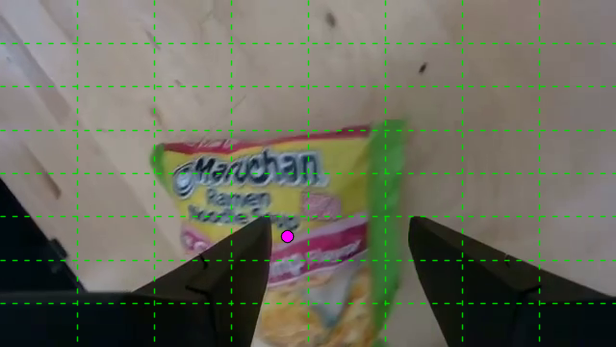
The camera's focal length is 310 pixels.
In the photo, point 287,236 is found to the left of the gripper.
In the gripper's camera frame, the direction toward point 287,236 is down.
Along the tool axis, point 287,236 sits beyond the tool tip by 0.023 metres.
